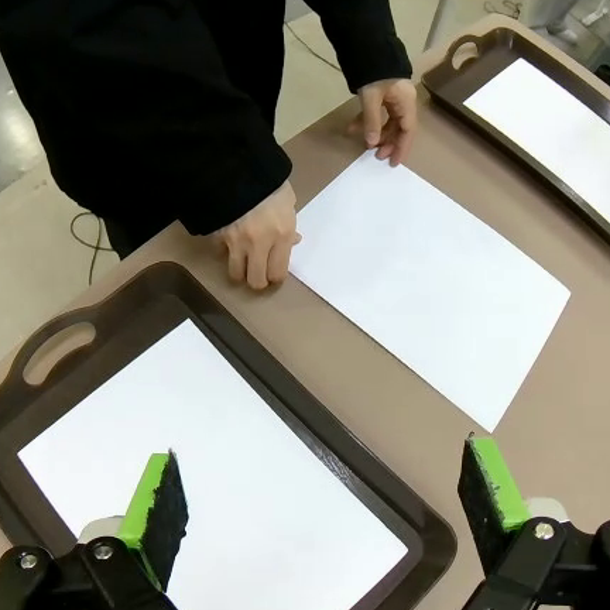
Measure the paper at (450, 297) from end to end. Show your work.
Physical size ≈ 30.2 cm
Edges: (321, 193), (533, 364)
Apparent size = √((533 − 321)² + (364 − 193)²) = 272 px
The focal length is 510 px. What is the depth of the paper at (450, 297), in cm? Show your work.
Depth = focal length × physical size / apparent size = 510 × 30.2 / 272 = 56.6 cm
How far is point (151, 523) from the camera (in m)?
0.107
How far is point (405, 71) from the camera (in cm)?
54.8
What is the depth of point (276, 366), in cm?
45.3
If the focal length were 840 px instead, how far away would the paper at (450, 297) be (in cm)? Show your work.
Depth = focal length × physical size / apparent size = 840 × 30.2 / 272 = 93.3 cm
